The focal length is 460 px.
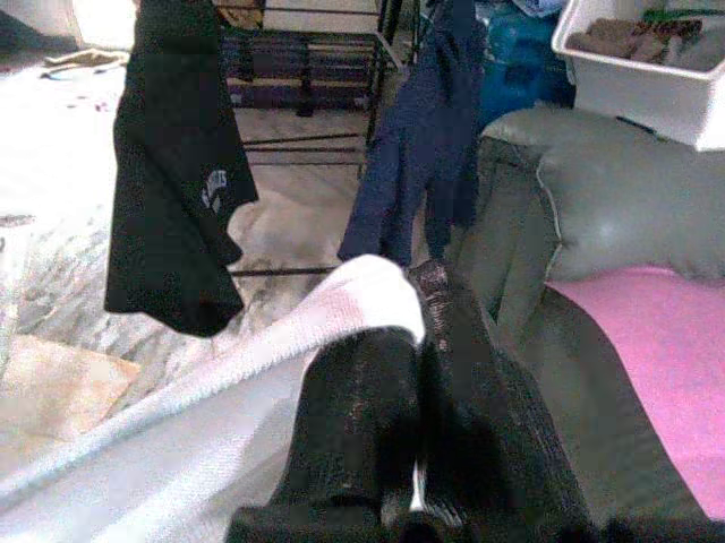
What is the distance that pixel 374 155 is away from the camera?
56.5 centimetres

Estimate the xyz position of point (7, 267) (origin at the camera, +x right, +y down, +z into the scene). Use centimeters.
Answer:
(-96.8, 0.7, 123.7)

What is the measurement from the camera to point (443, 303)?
0.072 metres

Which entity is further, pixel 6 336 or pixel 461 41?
pixel 6 336

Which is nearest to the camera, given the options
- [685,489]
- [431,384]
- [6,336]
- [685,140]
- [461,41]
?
[431,384]

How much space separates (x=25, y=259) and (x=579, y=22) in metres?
1.490

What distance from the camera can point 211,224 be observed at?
2.178ft

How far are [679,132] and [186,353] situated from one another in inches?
42.48

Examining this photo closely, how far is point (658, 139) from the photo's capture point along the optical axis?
31.50 inches

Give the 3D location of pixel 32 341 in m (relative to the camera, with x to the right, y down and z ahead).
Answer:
(-0.768, 0.176, 1.054)

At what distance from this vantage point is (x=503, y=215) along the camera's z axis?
0.928 metres

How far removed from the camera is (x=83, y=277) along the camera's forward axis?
1.227m

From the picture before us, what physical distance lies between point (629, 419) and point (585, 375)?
92 mm

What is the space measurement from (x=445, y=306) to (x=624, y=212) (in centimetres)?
70.2

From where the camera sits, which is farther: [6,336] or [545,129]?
[6,336]

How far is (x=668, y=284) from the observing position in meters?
0.670

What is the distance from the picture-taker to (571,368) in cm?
66.0

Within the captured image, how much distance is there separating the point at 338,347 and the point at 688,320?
70.9 centimetres

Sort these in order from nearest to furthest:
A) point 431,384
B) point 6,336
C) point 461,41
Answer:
point 431,384 < point 461,41 < point 6,336

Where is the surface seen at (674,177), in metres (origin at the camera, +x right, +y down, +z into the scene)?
(0.479, -0.136, 0.706)

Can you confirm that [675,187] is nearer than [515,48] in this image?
Yes

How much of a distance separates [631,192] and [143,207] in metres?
0.676

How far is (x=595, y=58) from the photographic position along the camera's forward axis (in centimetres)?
84.5
